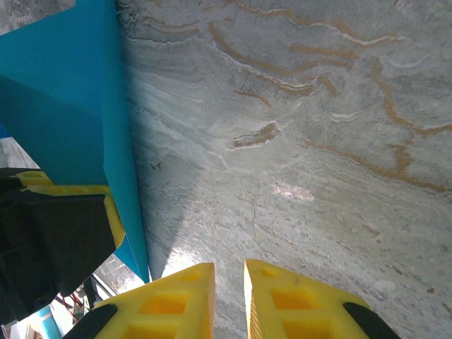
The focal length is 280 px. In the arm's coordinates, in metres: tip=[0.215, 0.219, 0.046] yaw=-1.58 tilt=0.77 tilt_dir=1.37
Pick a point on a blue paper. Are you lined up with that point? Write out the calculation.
Blue paper: pixel (63, 107)
Spot straight below the gripper: (284, 234)
Error right in the image ≈ -0.123 m
Error up in the image ≈ 0.051 m
Image right, in the arm's axes = (cos(yaw), sin(yaw)) = (cos(-1.58), sin(-1.58)) = (-0.009, -1.000)
Image up, in the arm's axes = (-sin(yaw), cos(yaw)) = (1.000, -0.009)
Move = error right × image right + error up × image up = -0.123 × (-0.009, -1.000) + 0.051 × (1.000, -0.009) = (0.052, 0.123) m
Target = tip + move = (0.215, 0.219) + (0.052, 0.123) = (0.267, 0.342) m
Length of the move = √(0.052² + 0.123²) = 0.134 m
Lined up (within 0.02 m)? 0.134 ≥ 0.02, so no
